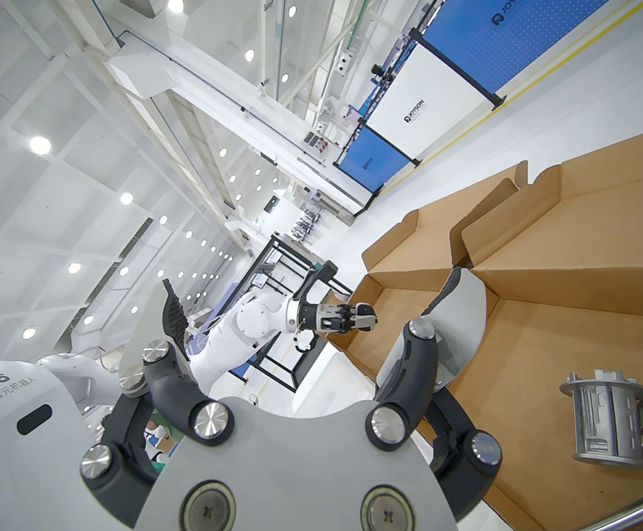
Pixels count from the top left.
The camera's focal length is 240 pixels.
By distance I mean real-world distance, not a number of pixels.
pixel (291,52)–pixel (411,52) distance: 9 ft
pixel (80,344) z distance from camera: 13 ft
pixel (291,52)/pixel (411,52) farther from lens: Pixel (291,52)
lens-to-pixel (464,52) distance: 8 ft
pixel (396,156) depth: 13 ft
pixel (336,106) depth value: 16 ft
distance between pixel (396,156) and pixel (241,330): 14 ft
